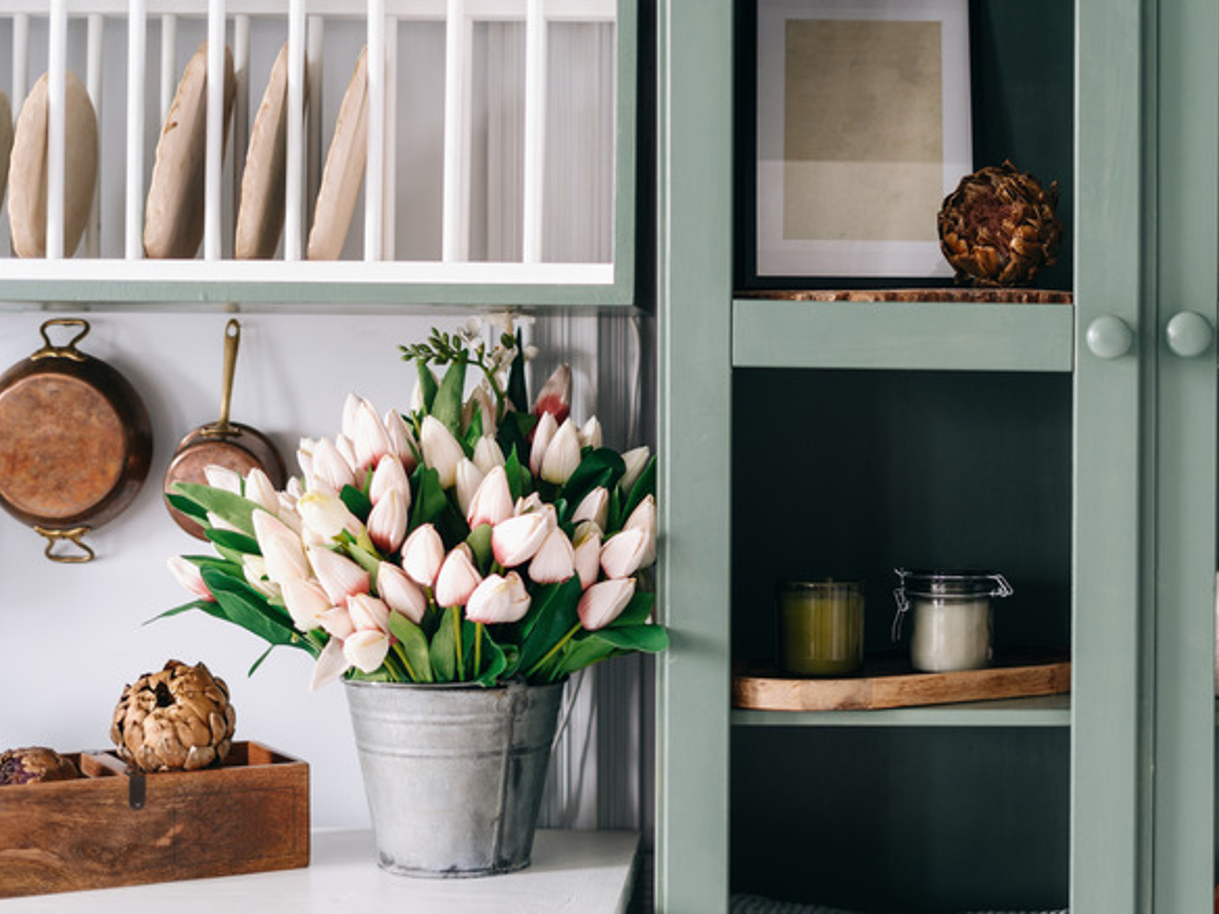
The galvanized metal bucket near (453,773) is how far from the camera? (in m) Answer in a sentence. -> From the lens, the galvanized metal bucket near (453,773) is about 1.851 meters away.
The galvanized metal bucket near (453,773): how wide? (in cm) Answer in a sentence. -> Measured across, the galvanized metal bucket near (453,773) comes to 18.1 centimeters.
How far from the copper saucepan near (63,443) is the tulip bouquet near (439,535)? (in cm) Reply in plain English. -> Straight-line distance, the tulip bouquet near (439,535) to the copper saucepan near (63,443): 55.6 centimeters.
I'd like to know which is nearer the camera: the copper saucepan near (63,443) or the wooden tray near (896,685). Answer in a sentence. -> Of the copper saucepan near (63,443) and the wooden tray near (896,685), the camera is closer to the wooden tray.
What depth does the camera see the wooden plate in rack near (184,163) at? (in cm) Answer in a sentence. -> The distance between the lens and the wooden plate in rack near (184,163) is 195.9 centimeters.
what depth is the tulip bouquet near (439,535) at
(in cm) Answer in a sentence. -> The tulip bouquet near (439,535) has a depth from the camera of 182.7 centimeters.
